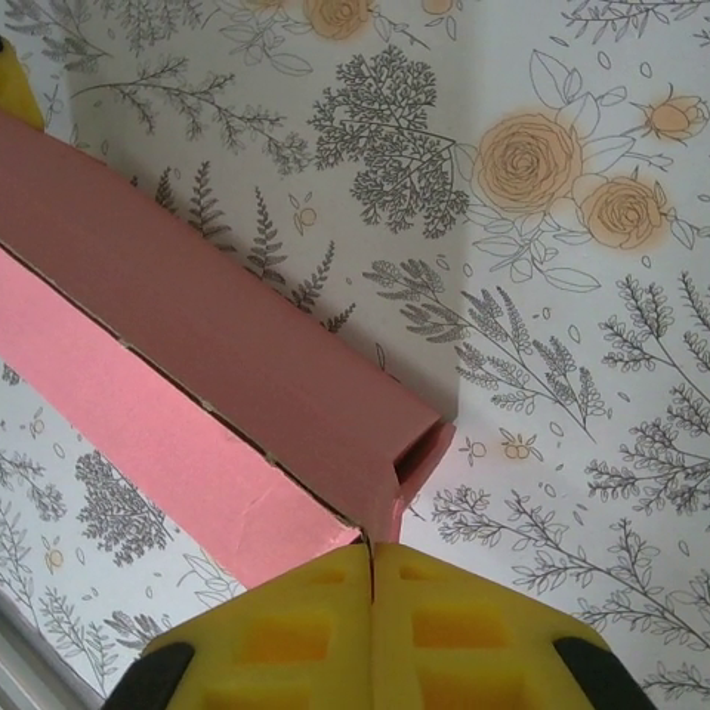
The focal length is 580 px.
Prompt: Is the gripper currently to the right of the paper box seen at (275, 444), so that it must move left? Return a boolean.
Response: true

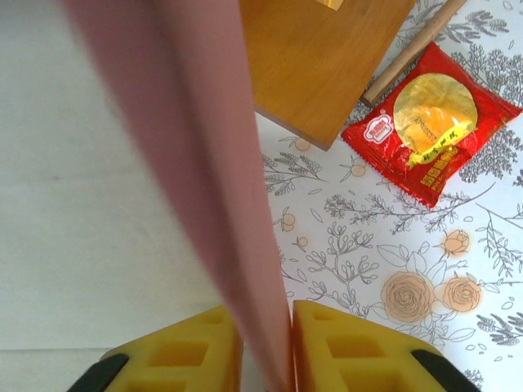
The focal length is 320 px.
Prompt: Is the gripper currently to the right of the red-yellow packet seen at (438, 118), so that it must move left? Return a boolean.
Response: false

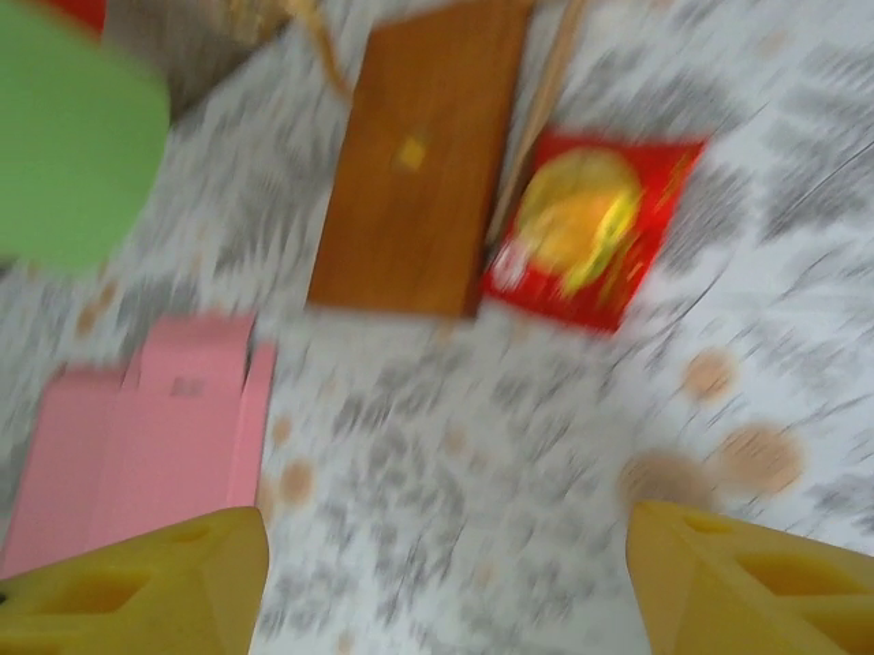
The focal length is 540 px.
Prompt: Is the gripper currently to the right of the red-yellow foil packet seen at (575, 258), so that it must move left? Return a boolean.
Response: false

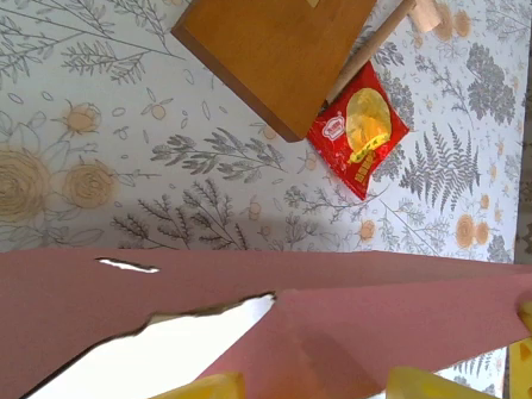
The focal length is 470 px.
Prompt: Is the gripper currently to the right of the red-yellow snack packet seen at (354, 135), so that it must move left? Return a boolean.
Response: false

